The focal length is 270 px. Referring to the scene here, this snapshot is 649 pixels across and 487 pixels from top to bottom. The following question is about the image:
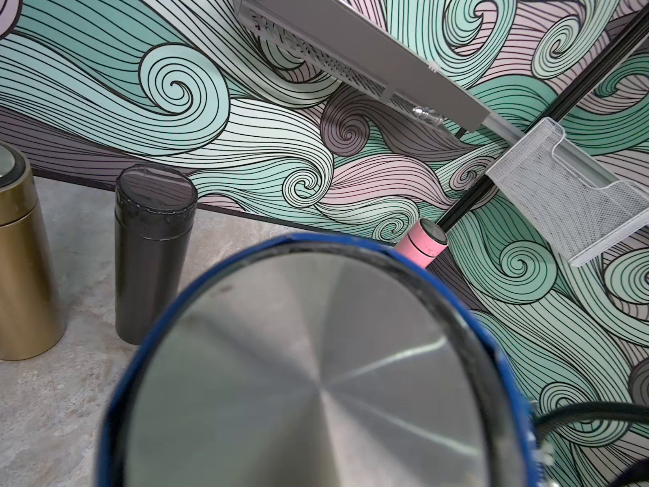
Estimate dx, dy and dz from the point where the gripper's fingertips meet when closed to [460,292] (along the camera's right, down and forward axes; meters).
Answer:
(0.403, 0.085, 0.723)

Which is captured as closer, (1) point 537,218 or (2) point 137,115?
(2) point 137,115

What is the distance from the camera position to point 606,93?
0.61 m

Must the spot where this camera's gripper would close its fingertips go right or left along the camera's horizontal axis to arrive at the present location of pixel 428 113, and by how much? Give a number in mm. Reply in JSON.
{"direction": "right", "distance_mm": 163}

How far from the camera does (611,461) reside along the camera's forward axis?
0.54 meters

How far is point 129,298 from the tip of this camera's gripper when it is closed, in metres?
0.28

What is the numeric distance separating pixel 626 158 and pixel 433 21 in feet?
1.57

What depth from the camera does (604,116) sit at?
61.1 cm

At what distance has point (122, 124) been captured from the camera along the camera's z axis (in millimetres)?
454

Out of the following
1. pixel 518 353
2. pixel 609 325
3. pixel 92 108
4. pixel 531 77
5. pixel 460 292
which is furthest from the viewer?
pixel 460 292

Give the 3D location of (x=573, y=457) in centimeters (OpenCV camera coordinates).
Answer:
(51.9, 41.9, 57.8)

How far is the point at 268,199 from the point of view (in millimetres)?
645

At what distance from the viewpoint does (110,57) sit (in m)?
0.39

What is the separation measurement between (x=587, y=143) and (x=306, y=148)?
2.047ft

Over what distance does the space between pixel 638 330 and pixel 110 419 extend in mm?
807

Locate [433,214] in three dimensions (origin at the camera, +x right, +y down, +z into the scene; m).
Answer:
(0.336, -0.083, 0.861)

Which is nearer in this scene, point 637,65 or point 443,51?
point 443,51

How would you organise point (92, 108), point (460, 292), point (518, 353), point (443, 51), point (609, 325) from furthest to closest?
point (460, 292), point (518, 353), point (609, 325), point (443, 51), point (92, 108)

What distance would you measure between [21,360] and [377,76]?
0.52 metres

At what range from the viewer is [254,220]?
2.009ft

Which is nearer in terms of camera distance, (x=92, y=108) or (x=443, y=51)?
(x=92, y=108)

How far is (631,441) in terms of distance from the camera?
0.52 metres

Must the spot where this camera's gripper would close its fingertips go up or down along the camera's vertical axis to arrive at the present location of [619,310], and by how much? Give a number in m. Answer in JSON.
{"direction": "down", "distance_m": 0.072}

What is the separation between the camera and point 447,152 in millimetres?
703

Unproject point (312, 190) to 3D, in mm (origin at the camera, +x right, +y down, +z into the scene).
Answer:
(-32, -119, 666)

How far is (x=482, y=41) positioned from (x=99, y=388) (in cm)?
78.4

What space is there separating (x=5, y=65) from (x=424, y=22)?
0.63 meters
